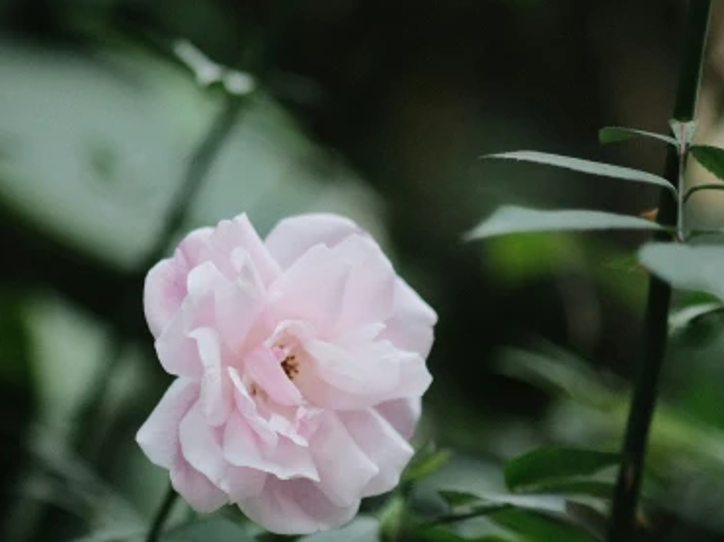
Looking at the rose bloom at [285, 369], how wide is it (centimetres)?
6.6 cm
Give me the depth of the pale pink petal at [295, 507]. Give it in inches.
17.2 in
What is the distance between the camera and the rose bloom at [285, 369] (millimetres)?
447 mm
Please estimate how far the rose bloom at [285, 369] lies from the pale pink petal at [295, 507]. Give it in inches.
1.2 in
